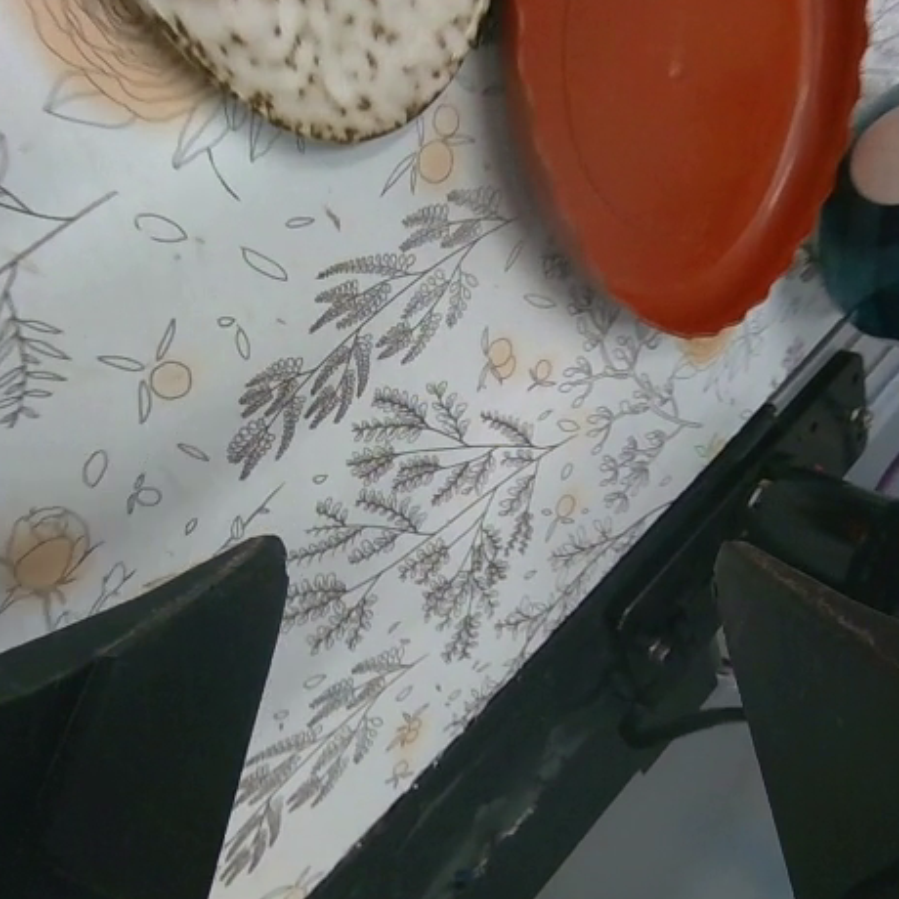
The along-axis distance from the fingertips to the plate at (684, 116) works out to 17.5 cm.
Lining my fingers up with the plate at (684, 116) takes a sideways move of 6.1 cm right.
